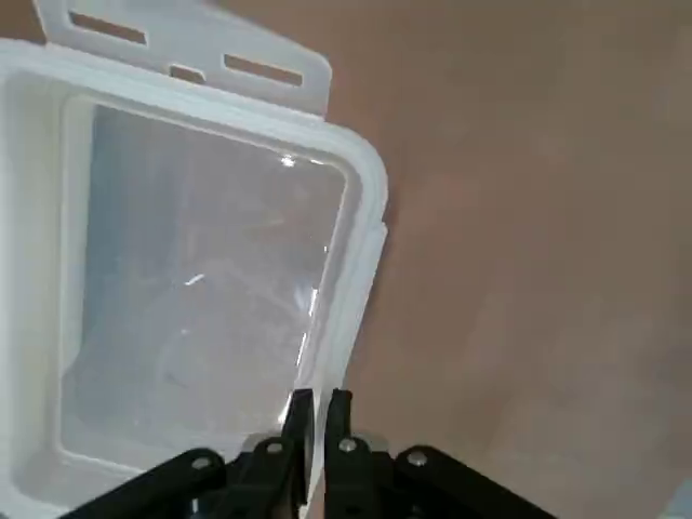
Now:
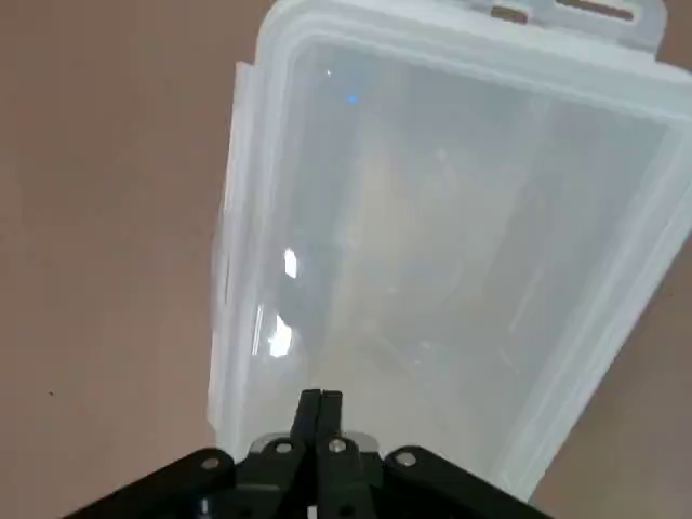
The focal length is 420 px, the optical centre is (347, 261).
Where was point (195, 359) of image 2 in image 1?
out of view
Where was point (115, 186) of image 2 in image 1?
out of view
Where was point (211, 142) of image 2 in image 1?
out of view
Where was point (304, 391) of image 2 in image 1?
on the gripper
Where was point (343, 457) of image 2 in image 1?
on the gripper
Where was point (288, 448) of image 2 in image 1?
on the gripper
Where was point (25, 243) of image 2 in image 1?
out of view
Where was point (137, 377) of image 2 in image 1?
out of view
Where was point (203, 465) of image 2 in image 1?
on the gripper
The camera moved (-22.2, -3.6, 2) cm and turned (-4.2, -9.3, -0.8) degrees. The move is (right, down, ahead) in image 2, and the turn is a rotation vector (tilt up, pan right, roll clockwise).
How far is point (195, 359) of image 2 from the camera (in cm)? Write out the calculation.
Match in image 1: out of view, so can't triangulate
Depth ≈ 32.8 cm
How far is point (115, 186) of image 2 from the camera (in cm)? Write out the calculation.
Match in image 1: out of view, so can't triangulate
Depth ≈ 27.4 cm
